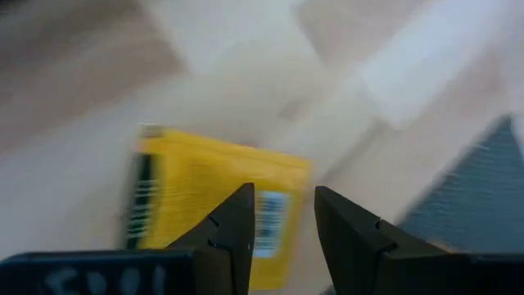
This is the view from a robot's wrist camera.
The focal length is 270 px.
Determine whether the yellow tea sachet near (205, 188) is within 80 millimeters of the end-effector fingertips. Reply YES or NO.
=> YES.
